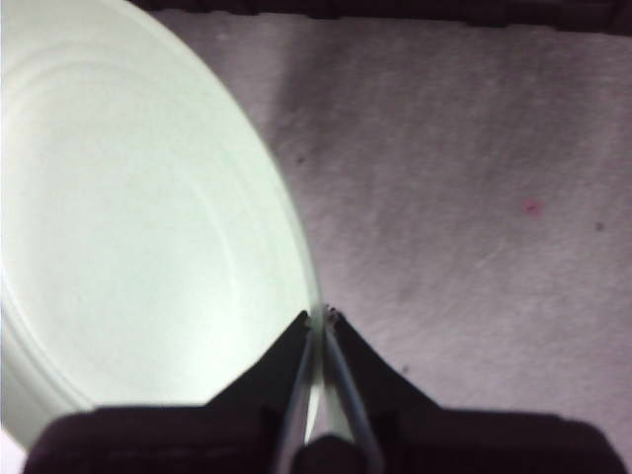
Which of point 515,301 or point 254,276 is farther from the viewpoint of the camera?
point 515,301

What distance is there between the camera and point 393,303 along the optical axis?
30.7cm

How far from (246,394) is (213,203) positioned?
81mm

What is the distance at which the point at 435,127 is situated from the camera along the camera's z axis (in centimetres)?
29.3

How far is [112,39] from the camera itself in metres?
0.139

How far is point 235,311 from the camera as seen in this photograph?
158 mm

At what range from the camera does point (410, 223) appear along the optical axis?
0.301 m

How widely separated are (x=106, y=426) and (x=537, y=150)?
0.903 ft

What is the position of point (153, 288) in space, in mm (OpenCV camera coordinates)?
(-64, 20, 168)

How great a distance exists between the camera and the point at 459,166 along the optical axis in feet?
0.943

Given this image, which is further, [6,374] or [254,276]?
[6,374]

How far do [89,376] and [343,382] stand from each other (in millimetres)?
146

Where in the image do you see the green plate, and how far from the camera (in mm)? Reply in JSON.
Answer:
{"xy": [129, 227], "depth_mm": 164}

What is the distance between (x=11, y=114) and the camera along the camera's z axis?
0.164m

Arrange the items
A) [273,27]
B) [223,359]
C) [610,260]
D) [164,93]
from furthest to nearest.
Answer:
[273,27] > [610,260] > [223,359] > [164,93]

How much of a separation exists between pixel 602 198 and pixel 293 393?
244 millimetres

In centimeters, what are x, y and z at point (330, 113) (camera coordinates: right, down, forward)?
(0.5, -8.9, 32.3)

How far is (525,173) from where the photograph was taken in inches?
10.71
